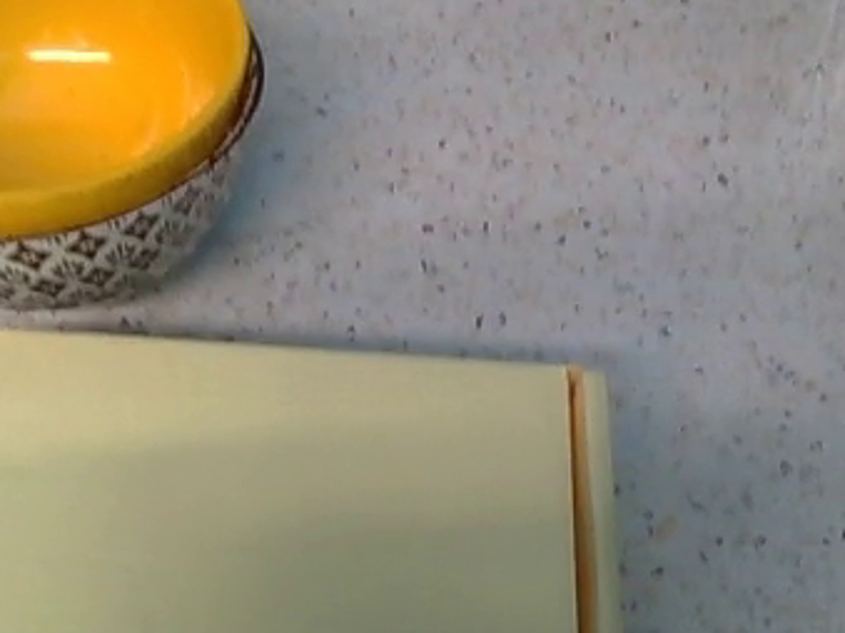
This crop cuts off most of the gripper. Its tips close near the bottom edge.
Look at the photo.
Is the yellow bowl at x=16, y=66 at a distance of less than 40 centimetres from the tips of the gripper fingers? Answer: Yep.
